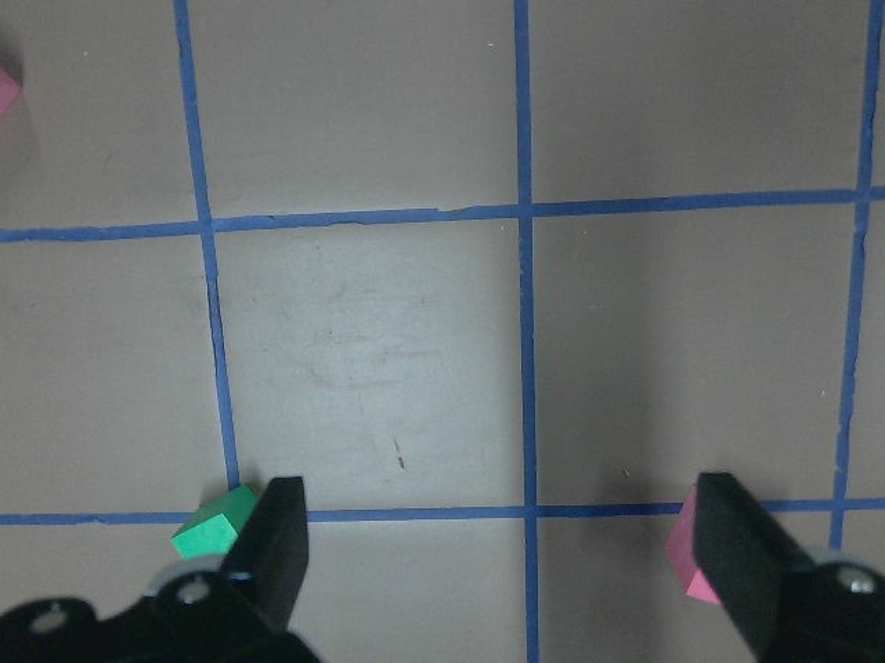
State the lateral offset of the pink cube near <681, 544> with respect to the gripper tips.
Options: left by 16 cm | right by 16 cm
right by 16 cm
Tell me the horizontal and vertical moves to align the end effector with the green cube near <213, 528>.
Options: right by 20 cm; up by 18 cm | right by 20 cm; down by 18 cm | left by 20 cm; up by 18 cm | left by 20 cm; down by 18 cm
left by 20 cm; down by 18 cm
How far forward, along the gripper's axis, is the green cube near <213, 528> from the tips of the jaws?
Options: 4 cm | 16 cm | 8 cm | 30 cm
30 cm
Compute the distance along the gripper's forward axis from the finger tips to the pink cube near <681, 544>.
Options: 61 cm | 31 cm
31 cm
